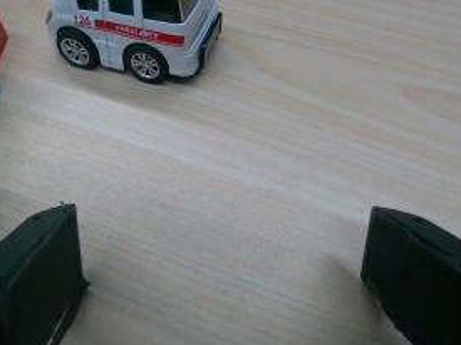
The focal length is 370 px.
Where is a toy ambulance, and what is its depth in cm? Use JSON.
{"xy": [145, 37], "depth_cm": 12.6}
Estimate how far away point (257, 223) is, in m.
0.112
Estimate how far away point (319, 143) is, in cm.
12.8
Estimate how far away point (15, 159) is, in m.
0.122
